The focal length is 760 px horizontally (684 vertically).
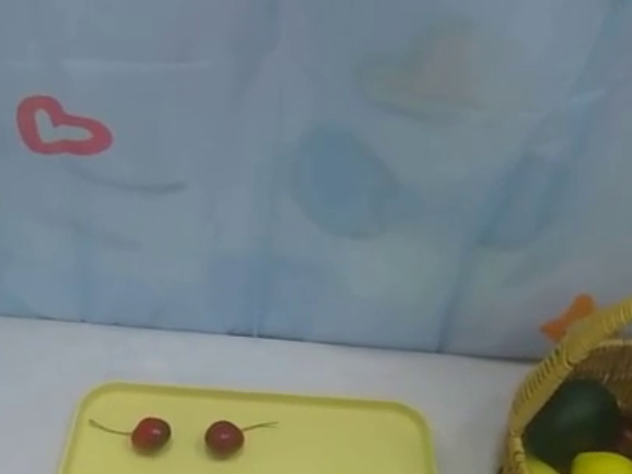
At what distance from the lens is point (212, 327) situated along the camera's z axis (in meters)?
0.74

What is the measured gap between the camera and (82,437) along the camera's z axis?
0.61 metres

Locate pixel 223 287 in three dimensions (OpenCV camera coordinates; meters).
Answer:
(-0.086, 0.053, 0.692)

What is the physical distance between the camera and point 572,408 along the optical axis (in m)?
0.63

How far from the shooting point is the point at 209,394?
2.186 feet

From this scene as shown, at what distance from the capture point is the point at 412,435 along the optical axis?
0.66 metres

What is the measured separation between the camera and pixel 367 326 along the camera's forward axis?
0.72 meters

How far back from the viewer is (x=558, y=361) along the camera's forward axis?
531 mm

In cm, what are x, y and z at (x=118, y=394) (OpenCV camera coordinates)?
(-17.7, 15.7, 65.5)

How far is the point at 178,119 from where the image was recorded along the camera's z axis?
564 mm

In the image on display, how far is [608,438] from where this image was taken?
0.64 meters
